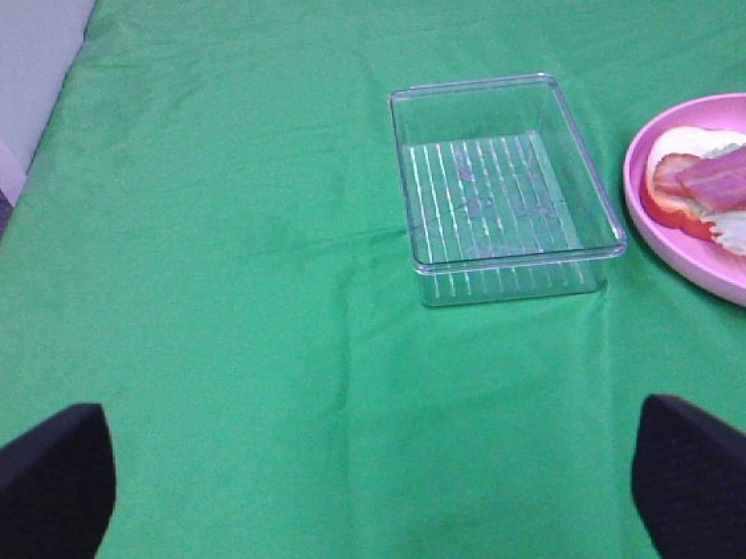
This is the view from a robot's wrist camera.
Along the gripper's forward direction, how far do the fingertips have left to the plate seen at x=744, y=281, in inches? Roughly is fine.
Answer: about 12 in
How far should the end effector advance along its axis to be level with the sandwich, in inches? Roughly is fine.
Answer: about 13 in
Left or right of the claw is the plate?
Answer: right
